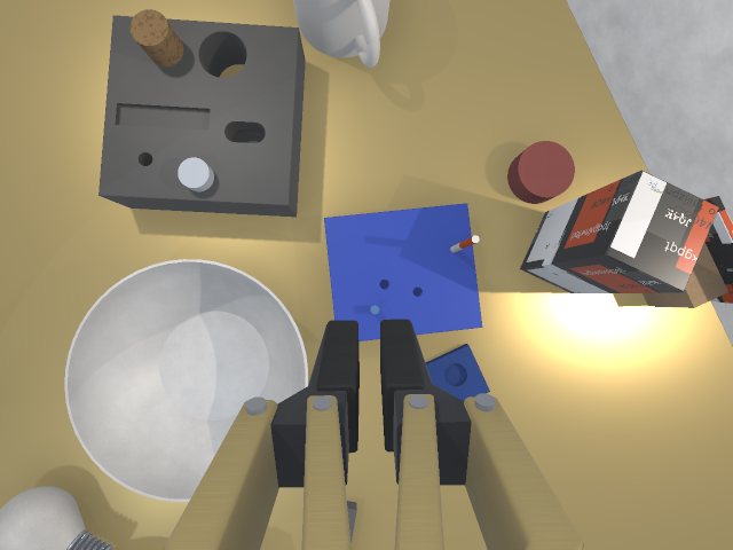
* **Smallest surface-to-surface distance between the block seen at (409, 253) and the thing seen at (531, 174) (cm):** 5.1 cm
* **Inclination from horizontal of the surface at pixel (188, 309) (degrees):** 41°
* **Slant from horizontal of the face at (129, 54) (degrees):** 0°
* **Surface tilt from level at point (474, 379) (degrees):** 0°
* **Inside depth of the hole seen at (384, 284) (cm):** 0.9 cm
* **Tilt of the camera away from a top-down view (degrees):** 3°
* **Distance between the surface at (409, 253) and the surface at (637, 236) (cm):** 16.3 cm
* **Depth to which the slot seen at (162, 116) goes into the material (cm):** 0.4 cm
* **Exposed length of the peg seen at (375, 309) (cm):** 1.2 cm
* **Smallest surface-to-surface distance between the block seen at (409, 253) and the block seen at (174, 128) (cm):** 2.7 cm
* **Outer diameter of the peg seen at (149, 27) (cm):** 2.7 cm
